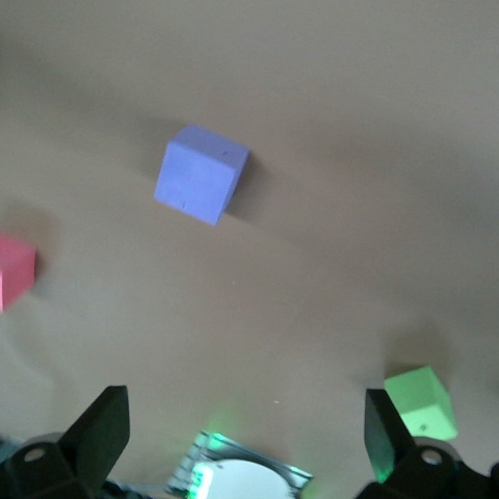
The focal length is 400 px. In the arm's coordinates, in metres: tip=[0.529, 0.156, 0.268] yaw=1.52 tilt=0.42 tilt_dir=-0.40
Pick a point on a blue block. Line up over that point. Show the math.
Blue block: pixel (204, 161)
Spot straight below the gripper: (304, 178)
Gap right in the picture ≈ -0.082 m
Gap up in the picture ≈ 0.033 m
Picture right, in the arm's axes = (cos(yaw), sin(yaw)) = (cos(1.52), sin(1.52)) = (0.051, 0.999)
Picture up, in the arm's axes = (-sin(yaw), cos(yaw)) = (-0.999, 0.051)
Move = gap right × picture right + gap up × picture up = -0.082 × (0.051, 0.999) + 0.033 × (-0.999, 0.051) = (-0.037, -0.080) m
Goal = tip + move = (0.529, 0.156) + (-0.037, -0.080) = (0.492, 0.076) m
Length of the move = √((-0.037)² + (-0.080)²) = 0.088 m
Lined up to begin with (within 0.02 m)? 0.088 ≥ 0.02, so no
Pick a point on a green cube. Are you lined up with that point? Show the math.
Green cube: pixel (421, 399)
Spot straight below the gripper: (304, 178)
Gap right in the picture ≈ 0.146 m
Gap up in the picture ≈ -0.243 m
Picture right, in the arm's axes = (cos(yaw), sin(yaw)) = (cos(1.52), sin(1.52)) = (0.051, 0.999)
Picture up, in the arm's axes = (-sin(yaw), cos(yaw)) = (-0.999, 0.051)
Move = gap right × picture right + gap up × picture up = 0.146 × (0.051, 0.999) + (-0.243) × (-0.999, 0.051) = (0.250, 0.133) m
Goal = tip + move = (0.529, 0.156) + (0.250, 0.133) = (0.779, 0.289) m
Length of the move = √(0.250² + 0.133²) = 0.283 m
Lined up (within 0.02 m)? 0.283 ≥ 0.02, so no
